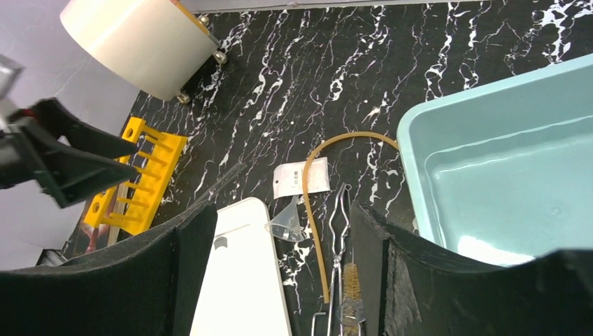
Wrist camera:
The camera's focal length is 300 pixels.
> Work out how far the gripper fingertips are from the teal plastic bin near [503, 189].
34.9 cm
